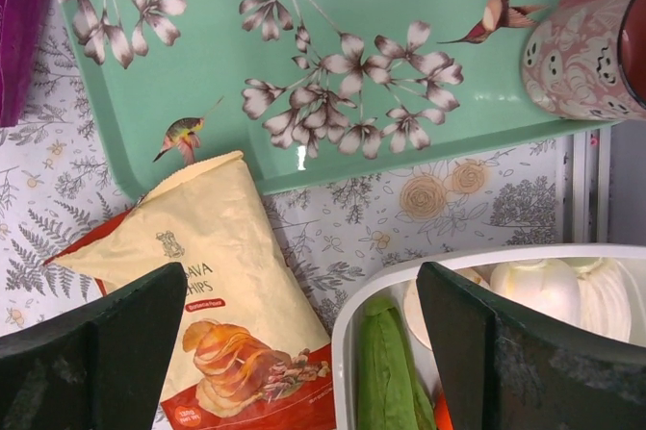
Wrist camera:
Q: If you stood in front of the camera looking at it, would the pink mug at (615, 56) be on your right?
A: no
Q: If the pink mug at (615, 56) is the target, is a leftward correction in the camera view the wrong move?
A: yes
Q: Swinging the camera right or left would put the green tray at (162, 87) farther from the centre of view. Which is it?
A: right
